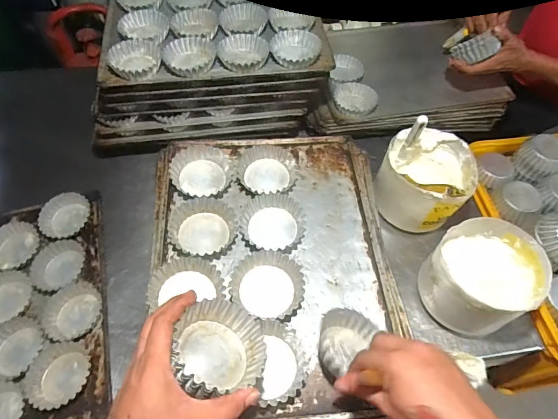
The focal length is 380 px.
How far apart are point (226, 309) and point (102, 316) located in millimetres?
356

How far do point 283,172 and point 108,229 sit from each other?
39.1cm

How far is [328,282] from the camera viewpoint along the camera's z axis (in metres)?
0.56

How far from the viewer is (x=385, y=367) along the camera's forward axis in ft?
1.23

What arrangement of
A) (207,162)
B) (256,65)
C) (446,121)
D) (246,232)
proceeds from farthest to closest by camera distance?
(446,121) > (256,65) > (207,162) > (246,232)

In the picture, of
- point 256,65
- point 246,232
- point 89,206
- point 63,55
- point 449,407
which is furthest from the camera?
point 63,55

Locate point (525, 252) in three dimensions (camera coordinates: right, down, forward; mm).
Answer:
(418, 73, 648)

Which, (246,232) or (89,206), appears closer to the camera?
(246,232)

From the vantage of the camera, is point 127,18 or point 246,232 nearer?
point 246,232

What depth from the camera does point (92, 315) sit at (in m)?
0.68

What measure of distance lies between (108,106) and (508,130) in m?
1.10

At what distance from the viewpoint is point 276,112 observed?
2.832ft

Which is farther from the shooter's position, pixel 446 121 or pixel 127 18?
pixel 446 121

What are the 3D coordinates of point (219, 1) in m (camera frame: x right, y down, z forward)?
(-0.132, -0.462, 0.849)

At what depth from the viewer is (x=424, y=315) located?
2.328ft

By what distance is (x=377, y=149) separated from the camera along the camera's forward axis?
2.980 feet

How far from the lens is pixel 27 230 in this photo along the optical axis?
77.0 centimetres

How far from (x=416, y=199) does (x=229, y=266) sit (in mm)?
372

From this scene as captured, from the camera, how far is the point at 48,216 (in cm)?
78.0

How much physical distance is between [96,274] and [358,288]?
0.49m

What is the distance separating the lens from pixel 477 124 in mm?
918

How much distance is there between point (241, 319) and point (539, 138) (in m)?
0.82

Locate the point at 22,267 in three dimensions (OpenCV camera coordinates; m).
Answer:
(-0.478, 0.108, 0.714)
